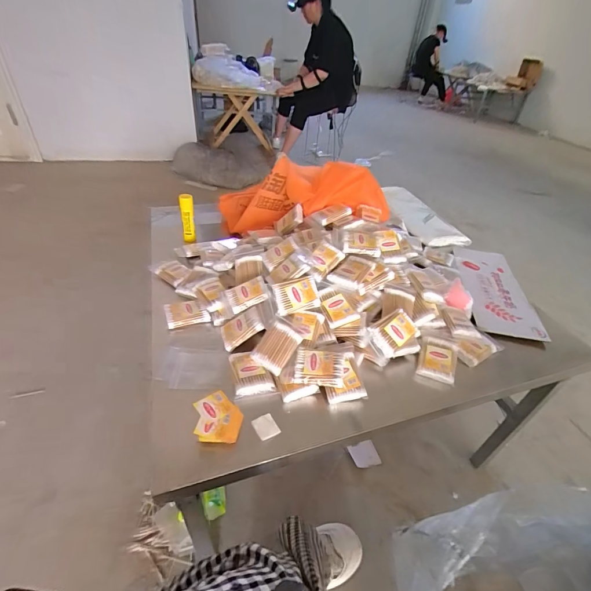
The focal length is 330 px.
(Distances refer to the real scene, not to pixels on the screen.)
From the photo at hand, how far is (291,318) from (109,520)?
2.219 feet

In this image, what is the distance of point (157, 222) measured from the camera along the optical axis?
0.924 m

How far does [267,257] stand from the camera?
63.9cm

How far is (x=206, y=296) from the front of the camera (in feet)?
2.011

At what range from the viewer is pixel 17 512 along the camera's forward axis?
0.778 m

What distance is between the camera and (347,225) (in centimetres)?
69.3

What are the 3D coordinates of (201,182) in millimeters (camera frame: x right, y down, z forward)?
(-682, -821, 2388)

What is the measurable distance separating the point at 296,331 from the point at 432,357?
0.231m

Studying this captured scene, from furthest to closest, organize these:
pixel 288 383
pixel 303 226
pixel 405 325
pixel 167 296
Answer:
1. pixel 303 226
2. pixel 167 296
3. pixel 405 325
4. pixel 288 383

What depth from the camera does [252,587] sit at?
0.961ft

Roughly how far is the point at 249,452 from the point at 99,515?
61.2 cm

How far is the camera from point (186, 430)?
0.906 meters

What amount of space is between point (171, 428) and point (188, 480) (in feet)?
1.946

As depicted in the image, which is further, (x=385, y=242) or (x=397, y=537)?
(x=385, y=242)

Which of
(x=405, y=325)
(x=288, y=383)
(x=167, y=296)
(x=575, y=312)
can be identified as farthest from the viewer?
(x=575, y=312)

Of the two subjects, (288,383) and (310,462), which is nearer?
(288,383)

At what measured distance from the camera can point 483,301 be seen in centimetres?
72.7

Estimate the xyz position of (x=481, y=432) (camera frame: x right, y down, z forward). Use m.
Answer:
(0.526, 0.387, 0.931)

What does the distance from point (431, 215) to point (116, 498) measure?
1.176 metres

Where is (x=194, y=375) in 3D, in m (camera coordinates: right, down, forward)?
(-0.156, 0.123, 0.508)

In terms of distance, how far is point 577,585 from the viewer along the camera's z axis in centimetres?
32.6

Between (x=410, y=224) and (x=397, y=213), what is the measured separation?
0.173 feet

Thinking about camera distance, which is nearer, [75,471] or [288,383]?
[288,383]
